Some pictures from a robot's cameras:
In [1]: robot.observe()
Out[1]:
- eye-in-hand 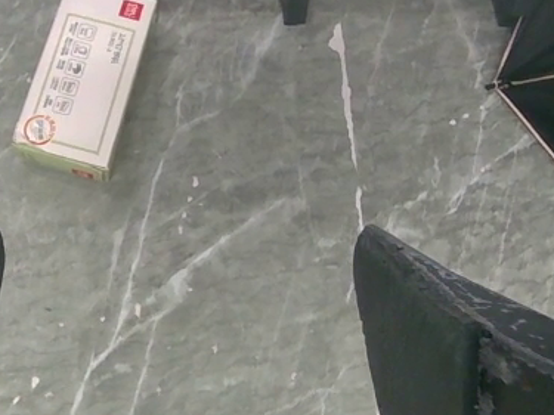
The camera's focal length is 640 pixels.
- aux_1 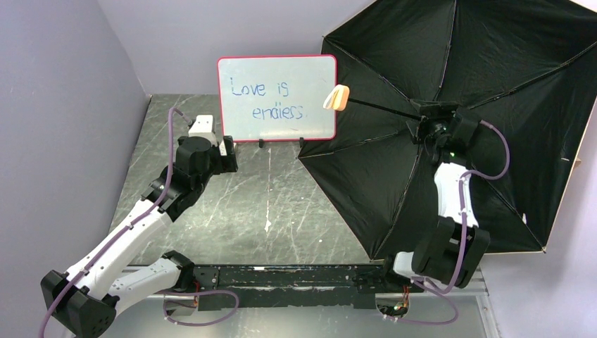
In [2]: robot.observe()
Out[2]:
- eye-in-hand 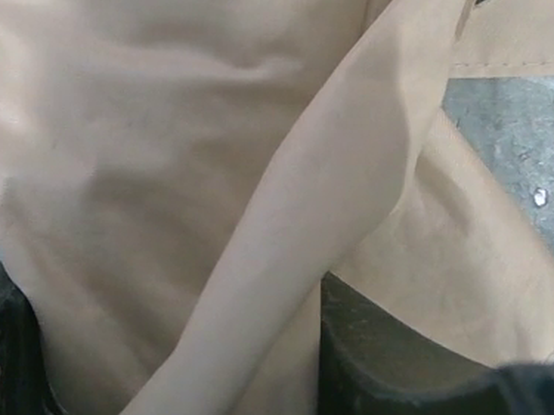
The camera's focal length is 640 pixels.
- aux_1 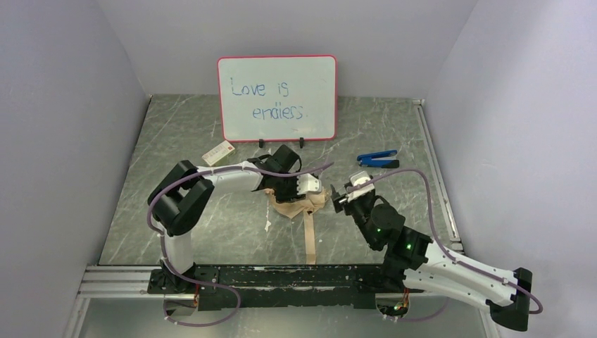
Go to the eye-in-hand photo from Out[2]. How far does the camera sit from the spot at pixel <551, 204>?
5.9 in
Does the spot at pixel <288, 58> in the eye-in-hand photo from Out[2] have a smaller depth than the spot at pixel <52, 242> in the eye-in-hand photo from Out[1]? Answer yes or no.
Yes
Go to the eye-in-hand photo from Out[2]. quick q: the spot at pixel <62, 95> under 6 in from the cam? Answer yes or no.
Yes
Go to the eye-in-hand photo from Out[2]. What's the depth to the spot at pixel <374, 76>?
3.4 in
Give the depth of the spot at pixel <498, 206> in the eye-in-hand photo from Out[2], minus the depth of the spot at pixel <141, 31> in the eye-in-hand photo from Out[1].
-8.9 in
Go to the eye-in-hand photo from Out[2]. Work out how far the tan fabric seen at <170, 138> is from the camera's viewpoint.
3.5 in
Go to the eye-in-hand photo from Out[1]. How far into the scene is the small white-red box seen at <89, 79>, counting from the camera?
13.7 in
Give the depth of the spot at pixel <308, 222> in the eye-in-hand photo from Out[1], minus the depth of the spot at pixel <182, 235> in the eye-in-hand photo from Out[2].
11.8 in
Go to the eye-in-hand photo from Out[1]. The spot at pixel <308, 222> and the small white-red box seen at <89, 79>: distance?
6.1 in
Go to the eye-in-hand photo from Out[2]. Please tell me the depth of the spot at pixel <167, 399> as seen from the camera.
3.5 in
